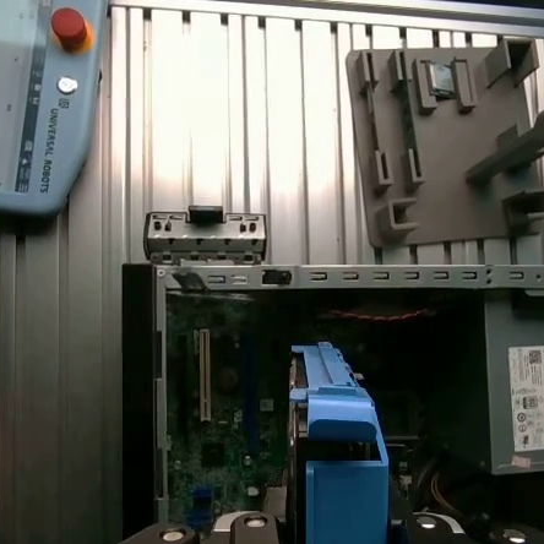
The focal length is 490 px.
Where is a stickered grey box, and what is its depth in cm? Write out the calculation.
Position in the image: (501, 354)
Endpoints: (532, 317), (539, 471)
Size in the image = sqrt((539 - 532)^2 + (471 - 317)^2) = 154 px
True size ≈ 11.6 cm
Depth = focal length * true size / size in the image = 490 * 11.6 / 154 = 36.9 cm
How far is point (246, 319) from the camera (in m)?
0.474
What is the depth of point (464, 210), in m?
0.528
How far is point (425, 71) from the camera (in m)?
0.521
